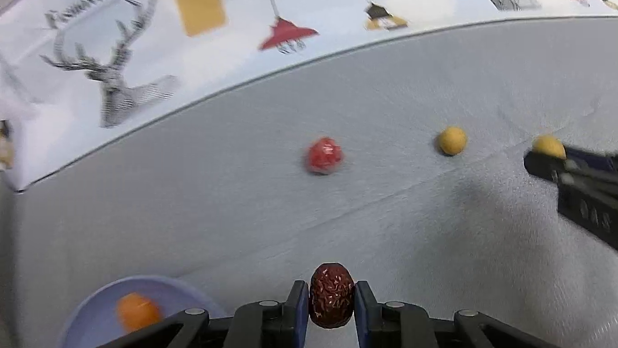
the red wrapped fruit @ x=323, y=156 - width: 3 cm
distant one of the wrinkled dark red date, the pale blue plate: the pale blue plate
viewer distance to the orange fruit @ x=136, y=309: 22 cm
